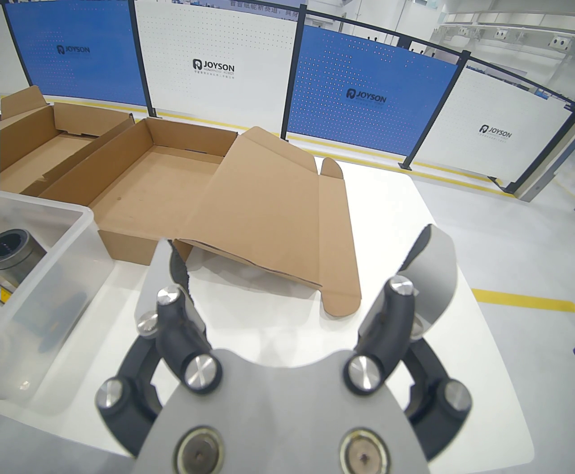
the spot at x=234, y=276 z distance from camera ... 12.1 inches
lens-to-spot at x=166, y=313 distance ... 2.9 inches
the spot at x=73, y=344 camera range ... 8.5 inches
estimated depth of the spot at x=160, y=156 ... 18.7 inches
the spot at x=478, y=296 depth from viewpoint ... 52.1 inches
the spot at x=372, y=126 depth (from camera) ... 89.2 inches
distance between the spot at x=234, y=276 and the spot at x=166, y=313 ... 9.4 inches
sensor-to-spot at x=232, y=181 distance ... 14.2 inches
